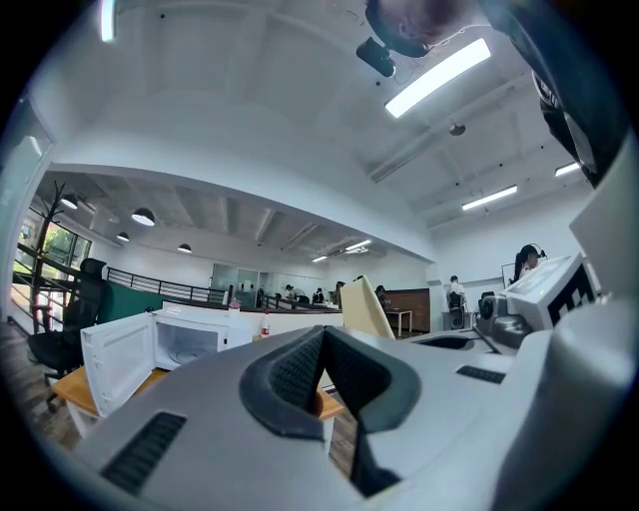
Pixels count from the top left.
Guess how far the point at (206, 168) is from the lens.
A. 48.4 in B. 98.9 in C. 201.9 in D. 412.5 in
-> A. 48.4 in
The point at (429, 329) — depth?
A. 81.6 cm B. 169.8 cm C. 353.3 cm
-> C. 353.3 cm
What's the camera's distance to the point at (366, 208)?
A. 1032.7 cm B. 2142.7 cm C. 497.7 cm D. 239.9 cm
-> D. 239.9 cm
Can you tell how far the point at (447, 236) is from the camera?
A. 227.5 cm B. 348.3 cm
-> B. 348.3 cm
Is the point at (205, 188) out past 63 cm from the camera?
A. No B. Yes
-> B. Yes
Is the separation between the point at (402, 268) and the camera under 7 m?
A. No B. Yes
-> B. Yes
